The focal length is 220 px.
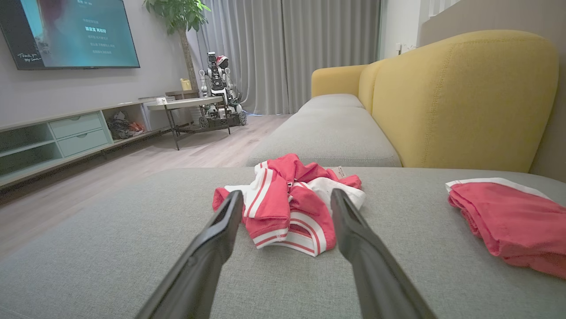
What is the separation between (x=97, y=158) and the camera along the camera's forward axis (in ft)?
7.681

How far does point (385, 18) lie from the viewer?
2.708 meters

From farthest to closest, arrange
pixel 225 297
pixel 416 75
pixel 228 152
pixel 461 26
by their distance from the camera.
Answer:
1. pixel 228 152
2. pixel 461 26
3. pixel 416 75
4. pixel 225 297

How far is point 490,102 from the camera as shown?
0.520 meters

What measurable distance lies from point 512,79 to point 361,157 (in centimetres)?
41.0

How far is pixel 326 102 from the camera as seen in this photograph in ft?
6.535

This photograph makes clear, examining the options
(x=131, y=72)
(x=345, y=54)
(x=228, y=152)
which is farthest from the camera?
(x=345, y=54)

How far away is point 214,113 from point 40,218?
2.271 metres

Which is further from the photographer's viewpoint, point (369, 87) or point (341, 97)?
point (341, 97)

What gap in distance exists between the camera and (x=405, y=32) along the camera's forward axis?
1871 mm

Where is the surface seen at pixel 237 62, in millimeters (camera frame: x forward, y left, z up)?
(3919, 815, 1729)

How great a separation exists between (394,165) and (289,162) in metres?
0.491

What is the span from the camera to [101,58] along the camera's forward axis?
2.190m

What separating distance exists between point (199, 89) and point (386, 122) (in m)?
3.127

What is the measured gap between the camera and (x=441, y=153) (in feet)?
1.979

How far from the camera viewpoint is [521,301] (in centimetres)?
20.6

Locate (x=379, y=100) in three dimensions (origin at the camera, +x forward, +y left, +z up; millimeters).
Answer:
(1296, -563, 347)

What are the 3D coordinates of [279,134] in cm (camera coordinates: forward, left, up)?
(101.7, 1.9, 11.4)

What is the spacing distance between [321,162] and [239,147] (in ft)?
5.047

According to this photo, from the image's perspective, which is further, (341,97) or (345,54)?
(345,54)

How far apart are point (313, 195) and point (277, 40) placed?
388.0 cm

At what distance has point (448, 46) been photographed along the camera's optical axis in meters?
0.552

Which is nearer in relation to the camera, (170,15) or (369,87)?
(369,87)
